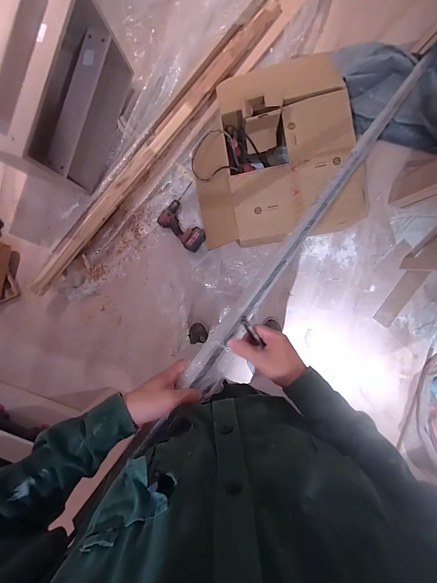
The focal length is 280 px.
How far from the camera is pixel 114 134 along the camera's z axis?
1260mm

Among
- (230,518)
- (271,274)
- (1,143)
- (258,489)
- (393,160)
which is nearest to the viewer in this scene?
(230,518)

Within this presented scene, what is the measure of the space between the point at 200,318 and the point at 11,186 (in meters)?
1.141

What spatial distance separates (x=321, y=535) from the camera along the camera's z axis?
20.6 centimetres

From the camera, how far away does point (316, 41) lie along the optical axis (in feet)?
3.986

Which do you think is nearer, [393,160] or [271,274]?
[271,274]

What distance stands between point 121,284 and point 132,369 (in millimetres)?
442

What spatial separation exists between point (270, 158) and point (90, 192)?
0.831 m

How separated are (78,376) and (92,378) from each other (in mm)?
68

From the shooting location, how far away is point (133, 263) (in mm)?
1383

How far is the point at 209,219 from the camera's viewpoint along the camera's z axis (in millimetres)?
1235

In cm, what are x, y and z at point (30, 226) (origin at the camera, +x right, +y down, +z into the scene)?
(-94.8, -32.8, 139.1)

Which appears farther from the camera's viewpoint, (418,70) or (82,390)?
(82,390)

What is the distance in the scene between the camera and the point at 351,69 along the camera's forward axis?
1154mm

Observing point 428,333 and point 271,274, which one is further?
point 428,333

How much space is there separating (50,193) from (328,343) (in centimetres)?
152.5

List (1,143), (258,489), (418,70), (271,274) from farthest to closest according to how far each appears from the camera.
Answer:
1. (418,70)
2. (1,143)
3. (271,274)
4. (258,489)

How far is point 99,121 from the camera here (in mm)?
1179

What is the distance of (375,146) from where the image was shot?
1.207 metres

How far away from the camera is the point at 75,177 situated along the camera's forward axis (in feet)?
3.869

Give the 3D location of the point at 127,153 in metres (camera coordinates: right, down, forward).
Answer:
(-0.406, -0.616, 1.229)

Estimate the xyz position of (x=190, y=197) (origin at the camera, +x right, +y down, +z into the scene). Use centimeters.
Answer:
(-13.4, -44.8, 131.5)

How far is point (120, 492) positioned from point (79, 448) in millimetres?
134
